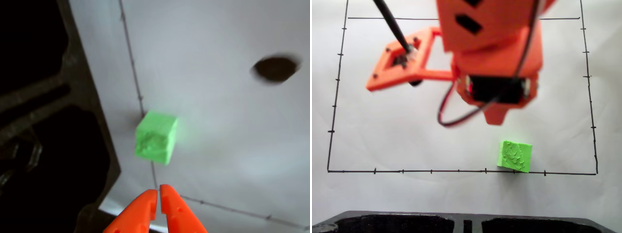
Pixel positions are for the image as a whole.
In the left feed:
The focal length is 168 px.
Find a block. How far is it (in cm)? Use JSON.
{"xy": [155, 136], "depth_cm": 12.7}
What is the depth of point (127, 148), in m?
0.185
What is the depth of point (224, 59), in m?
0.111
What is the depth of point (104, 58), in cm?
13.9
